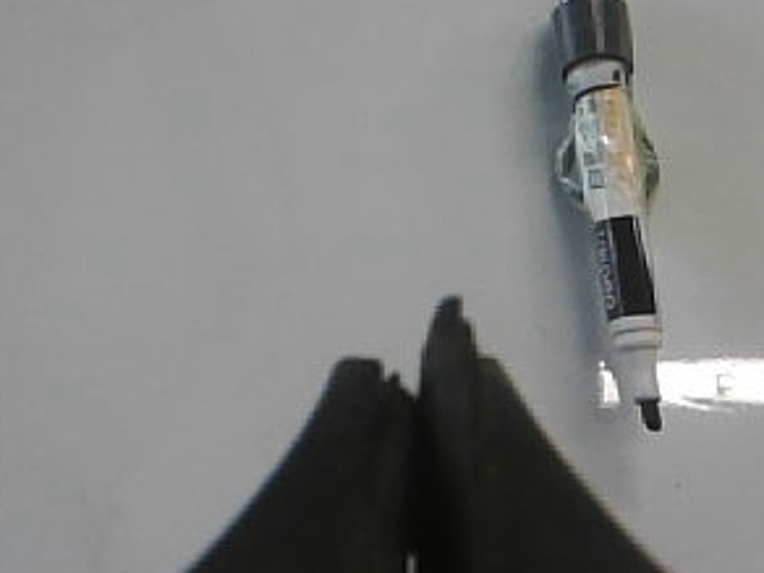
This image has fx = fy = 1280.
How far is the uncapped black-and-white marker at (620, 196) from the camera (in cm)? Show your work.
Actual size ≈ 2.4 cm
Endpoints: (572, 198), (653, 196)
Size in the image = √((653 − 572)² + (198 − 196)²) = 81 px
Depth = focal length × actual size ÷ size in the image = 1280 × 2.4 ÷ 81 = 37.9 cm
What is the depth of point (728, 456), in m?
0.367
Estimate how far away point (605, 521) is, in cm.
9.3
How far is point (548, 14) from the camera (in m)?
0.404
